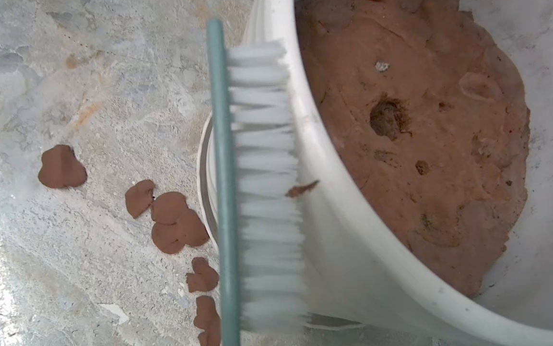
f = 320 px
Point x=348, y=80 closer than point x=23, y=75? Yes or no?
Yes.
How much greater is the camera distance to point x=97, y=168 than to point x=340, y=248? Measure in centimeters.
About 11 cm.
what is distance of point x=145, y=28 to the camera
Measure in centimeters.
About 24 cm.
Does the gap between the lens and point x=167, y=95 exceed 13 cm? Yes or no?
Yes.
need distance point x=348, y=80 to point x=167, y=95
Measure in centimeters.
About 14 cm.
